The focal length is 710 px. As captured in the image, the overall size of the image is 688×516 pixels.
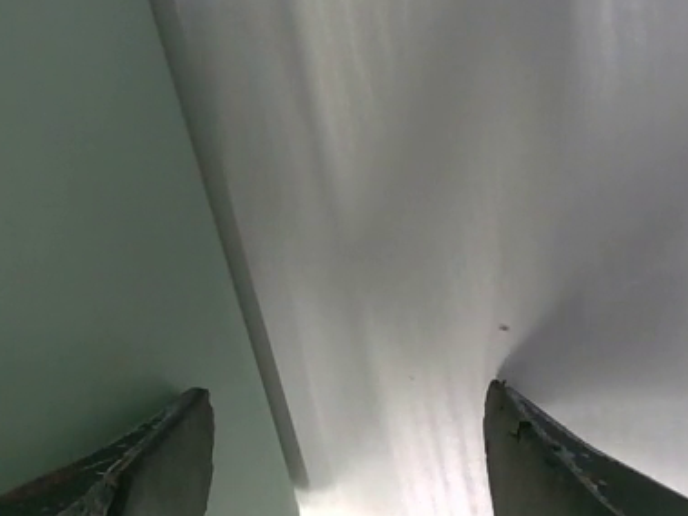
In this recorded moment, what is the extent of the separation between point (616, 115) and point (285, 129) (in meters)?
0.065

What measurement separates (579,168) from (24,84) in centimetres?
9.1

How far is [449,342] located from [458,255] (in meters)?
0.022

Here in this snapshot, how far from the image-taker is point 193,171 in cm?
15.4

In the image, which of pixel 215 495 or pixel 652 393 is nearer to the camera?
pixel 652 393

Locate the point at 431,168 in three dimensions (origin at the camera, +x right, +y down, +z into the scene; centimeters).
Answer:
(1.6, -1.6, 13.3)

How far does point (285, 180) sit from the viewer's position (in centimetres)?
15.3

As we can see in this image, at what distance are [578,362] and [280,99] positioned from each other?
0.256 feet

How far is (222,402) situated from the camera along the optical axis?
0.165m

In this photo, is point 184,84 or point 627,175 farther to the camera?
point 184,84

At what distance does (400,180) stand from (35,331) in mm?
70

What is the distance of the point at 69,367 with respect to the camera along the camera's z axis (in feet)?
0.410

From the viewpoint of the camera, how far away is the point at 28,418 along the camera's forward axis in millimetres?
118

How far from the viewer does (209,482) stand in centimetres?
14.6

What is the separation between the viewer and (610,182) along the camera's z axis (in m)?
0.116

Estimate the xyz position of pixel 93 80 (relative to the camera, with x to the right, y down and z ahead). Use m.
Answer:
(-0.044, -0.031, 0.129)

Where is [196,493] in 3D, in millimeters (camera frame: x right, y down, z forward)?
(-28, 44, 132)

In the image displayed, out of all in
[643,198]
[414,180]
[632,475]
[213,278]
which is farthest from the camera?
[213,278]

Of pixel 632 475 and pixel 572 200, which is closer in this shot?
pixel 632 475

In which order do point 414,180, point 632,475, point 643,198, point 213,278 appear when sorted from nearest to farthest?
1. point 632,475
2. point 643,198
3. point 414,180
4. point 213,278

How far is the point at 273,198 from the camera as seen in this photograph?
157 millimetres

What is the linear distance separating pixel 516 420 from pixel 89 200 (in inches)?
3.33

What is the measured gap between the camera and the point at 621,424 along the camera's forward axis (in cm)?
13.7
